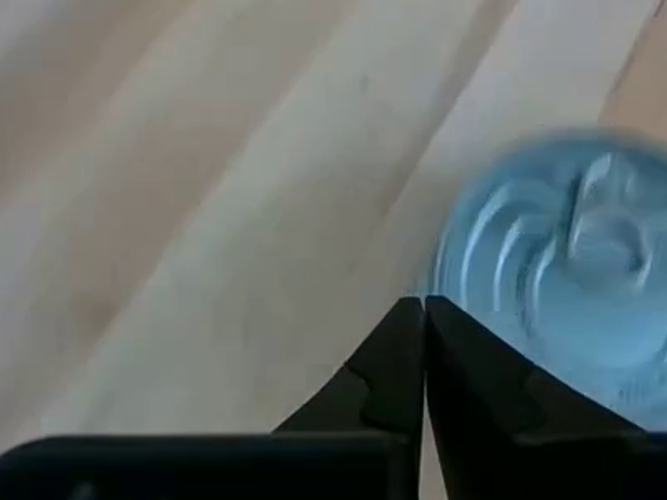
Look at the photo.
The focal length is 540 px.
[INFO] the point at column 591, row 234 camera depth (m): 0.12
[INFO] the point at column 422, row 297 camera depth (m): 0.15
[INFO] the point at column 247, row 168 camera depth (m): 0.16
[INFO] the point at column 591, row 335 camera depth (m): 0.12
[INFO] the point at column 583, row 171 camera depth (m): 0.13
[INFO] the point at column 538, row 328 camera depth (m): 0.12
